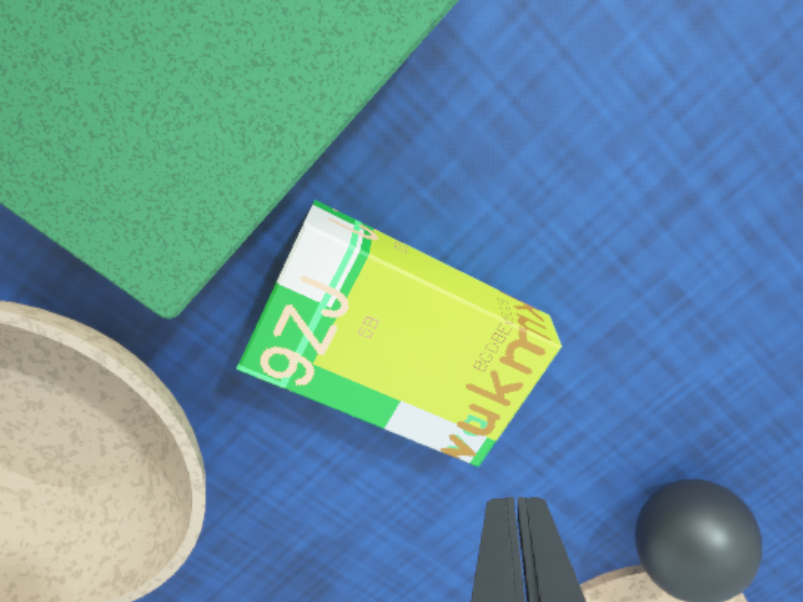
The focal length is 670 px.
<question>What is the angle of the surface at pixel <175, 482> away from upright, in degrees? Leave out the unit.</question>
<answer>38</answer>
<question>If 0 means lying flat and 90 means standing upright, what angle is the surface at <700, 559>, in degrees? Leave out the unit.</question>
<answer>34</answer>
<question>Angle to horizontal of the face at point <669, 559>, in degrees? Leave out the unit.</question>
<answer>51</answer>
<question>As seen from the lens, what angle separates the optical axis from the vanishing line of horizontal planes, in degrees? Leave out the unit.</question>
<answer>65</answer>
